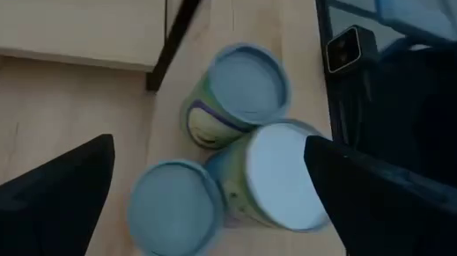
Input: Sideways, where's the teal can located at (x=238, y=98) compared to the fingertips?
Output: 2.4 cm right
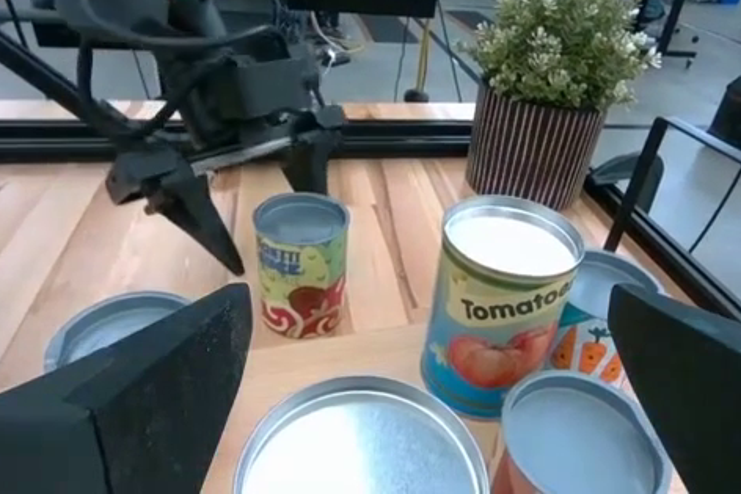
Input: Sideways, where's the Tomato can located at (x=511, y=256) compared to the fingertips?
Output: 4.4 cm right
